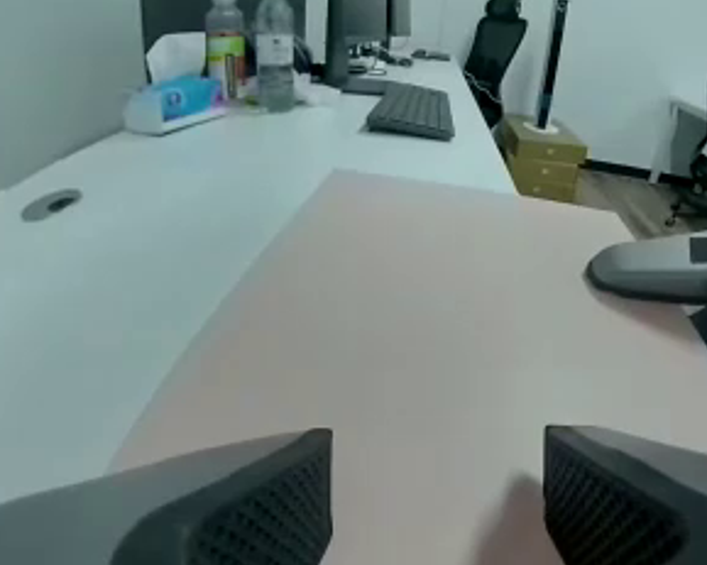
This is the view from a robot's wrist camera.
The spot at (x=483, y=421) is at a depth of 0.113 meters.
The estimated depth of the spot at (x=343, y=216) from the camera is 0.178 meters.
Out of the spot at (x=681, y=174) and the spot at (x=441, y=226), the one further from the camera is the spot at (x=681, y=174).
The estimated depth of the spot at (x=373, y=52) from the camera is 1.372 meters.
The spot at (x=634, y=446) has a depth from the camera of 0.063 meters.
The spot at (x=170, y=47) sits 0.478 meters from the camera.
